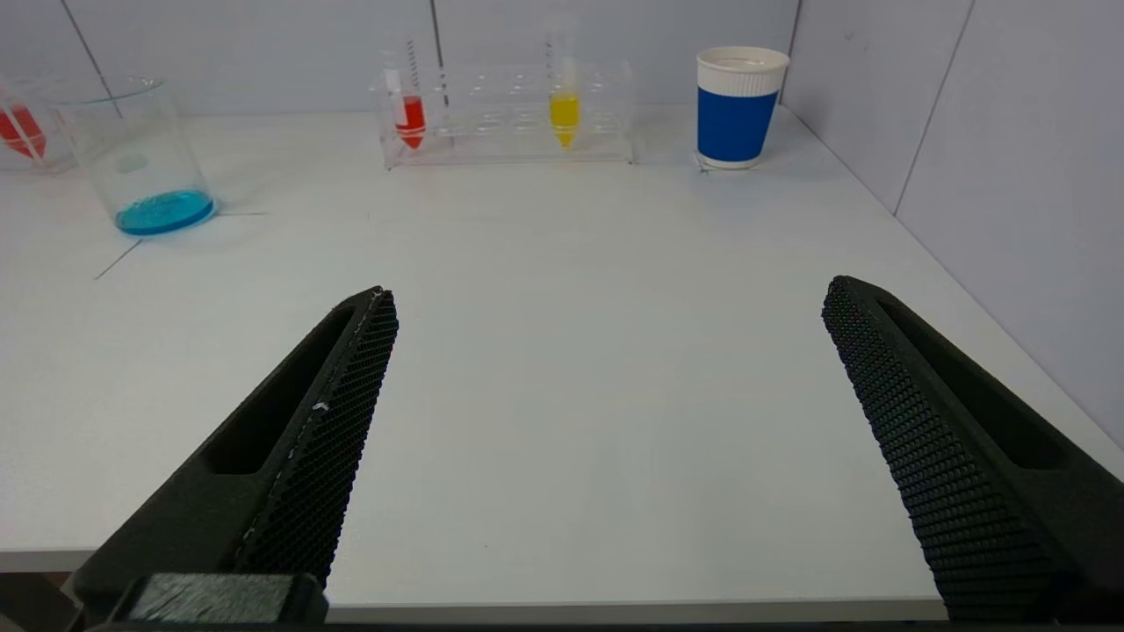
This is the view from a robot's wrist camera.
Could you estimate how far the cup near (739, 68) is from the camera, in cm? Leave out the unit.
46.5
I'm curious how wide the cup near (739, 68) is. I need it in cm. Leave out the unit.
6.4
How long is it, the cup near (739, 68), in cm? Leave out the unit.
10.9
